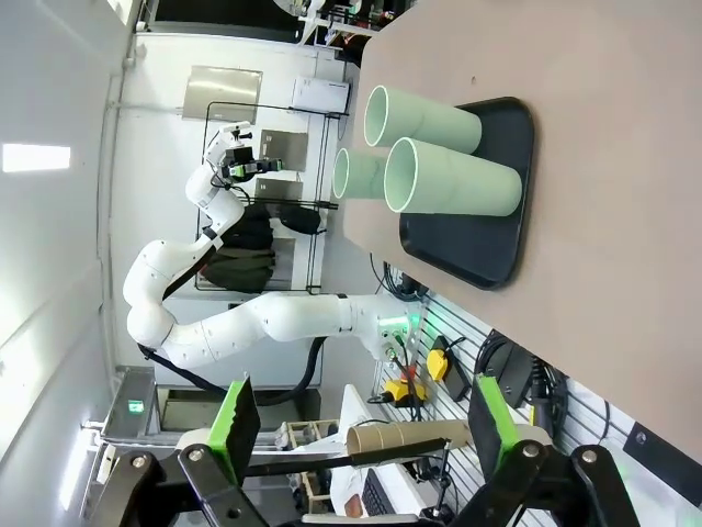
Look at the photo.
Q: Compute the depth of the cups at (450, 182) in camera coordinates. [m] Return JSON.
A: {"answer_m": 0.425}
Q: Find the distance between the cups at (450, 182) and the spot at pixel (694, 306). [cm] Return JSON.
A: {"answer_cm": 28.5}
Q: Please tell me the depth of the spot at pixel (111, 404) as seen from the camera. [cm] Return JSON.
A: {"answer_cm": 409.8}
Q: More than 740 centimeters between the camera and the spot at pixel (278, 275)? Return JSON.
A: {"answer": false}
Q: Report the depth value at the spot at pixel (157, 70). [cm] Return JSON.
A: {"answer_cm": 369.0}
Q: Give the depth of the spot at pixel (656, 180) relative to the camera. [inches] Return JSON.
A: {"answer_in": 11.1}
